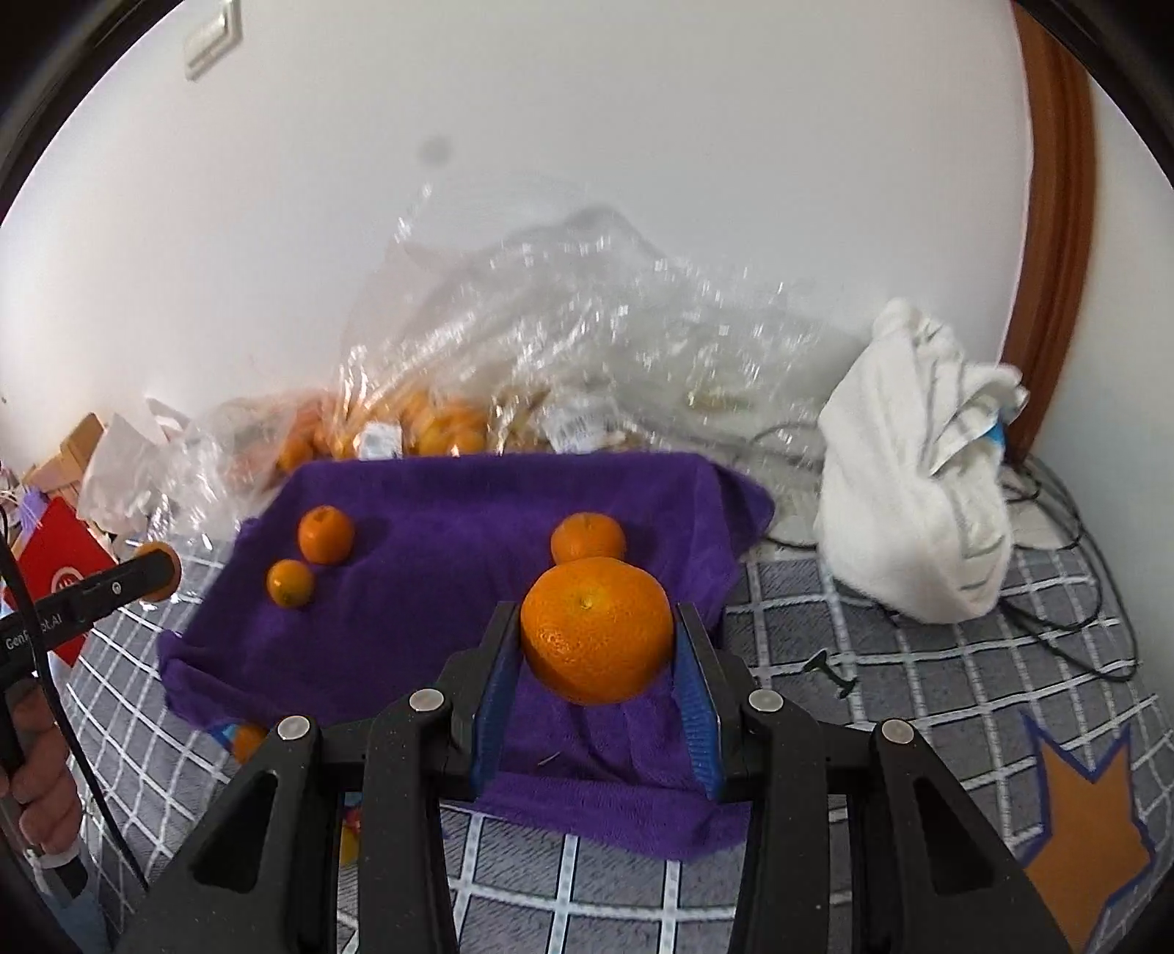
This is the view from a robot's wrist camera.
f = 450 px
the depth move for the white crumpled cloth at (918, 478) to reach the purple towel at (456, 514), relative to the camera, is farther
In the photo, the white crumpled cloth at (918, 478) appears, relative to the large mandarin, more to the right.
The purple towel at (456, 514), when compared with the white crumpled cloth at (918, 478) in the photo, sits on the left.
The answer for where the large mandarin is vertically in the image relative to the white crumpled cloth at (918, 478) is down.
Pushing the large mandarin to the purple towel at (456, 514) moves it, in depth from the camera, farther
